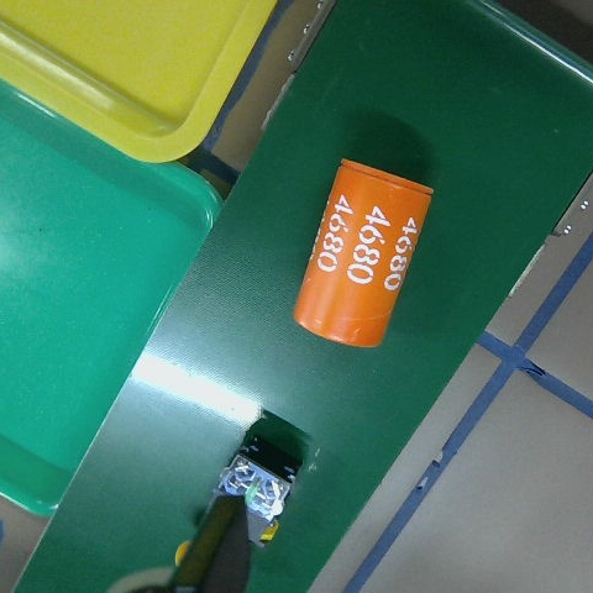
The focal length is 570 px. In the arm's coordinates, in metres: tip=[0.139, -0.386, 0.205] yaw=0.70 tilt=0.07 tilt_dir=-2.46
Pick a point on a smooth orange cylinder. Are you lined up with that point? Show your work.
Smooth orange cylinder: pixel (377, 209)
Going straight down, the gripper lands at: (417, 374)
Offset right in the image ≈ -0.016 m
Offset up in the image ≈ 0.085 m
Image right, in the arm's axes = (cos(yaw), sin(yaw)) = (cos(0.70), sin(0.70)) = (0.765, 0.644)
Image up, in the arm's axes = (-sin(yaw), cos(yaw)) = (-0.644, 0.765)
Move = offset right × image right + offset up × image up = -0.016 × (0.765, 0.644) + 0.085 × (-0.644, 0.765) = (-0.067, 0.055) m
Target = tip + move = (0.139, -0.386) + (-0.067, 0.055) = (0.072, -0.331) m
Length of the move = √((-0.067)² + 0.055²) = 0.087 m
Lined up (within 0.02 m)? 0.087 ≥ 0.02, so no
